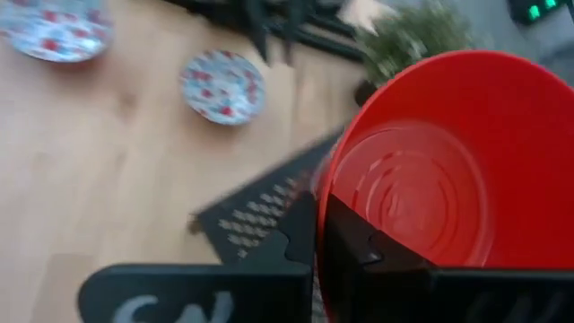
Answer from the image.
Q1. What's the depth to the spot at (174, 86) in cm? Number only.
A1. 45.6

Q2. What is the distance between the camera and the spot at (164, 192) in cm? Number only.
A2. 40.7

Q3. Work out how far the spot at (67, 41) is from the camera's viewpoint. I need it in cm. Number only.
A3. 41.2

